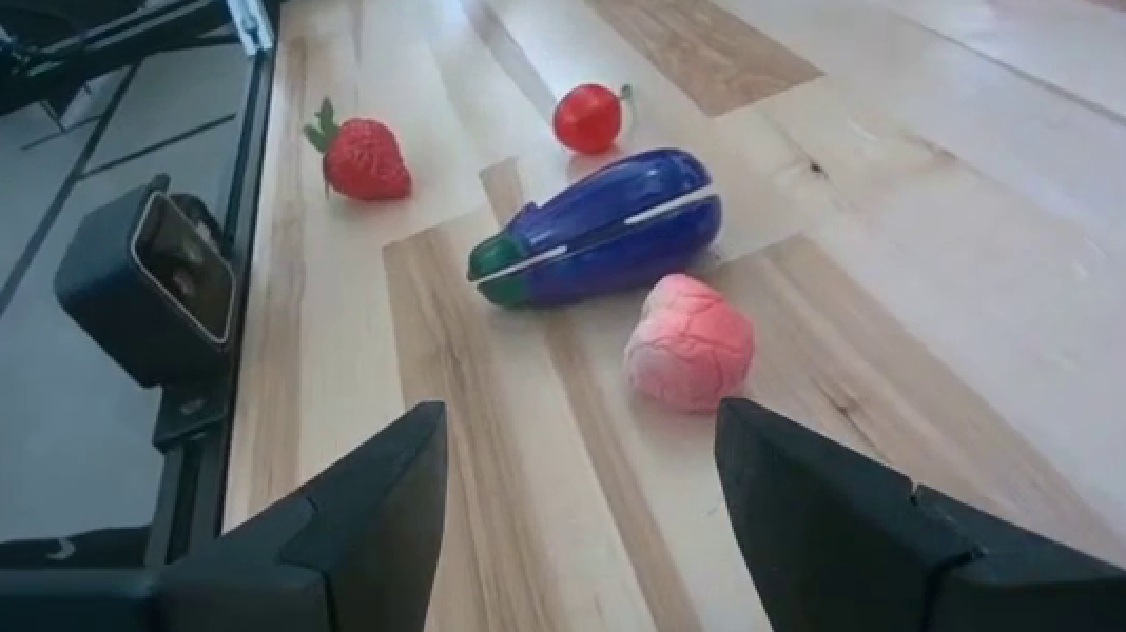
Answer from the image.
### Toward which side of the frame must the pink fruit near (692, 342) be moved to get to the strawberry near (363, 163)? Say left or right. Answer in JSON.
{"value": "left"}

### Is the pink fruit near (692, 342) too big across to fit between gripper fingers set to 5cm? Answer in JSON.
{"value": false}

### Going by the picture alone, is the strawberry near (363, 163) up or down from the pink fruit near (692, 342)? One word. Answer in JSON.
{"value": "up"}

### In camera depth, does carrying the strawberry near (363, 163) to the pink fruit near (692, 342) take it farther from the lens or closer to the lens? Answer in JSON.
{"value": "closer"}

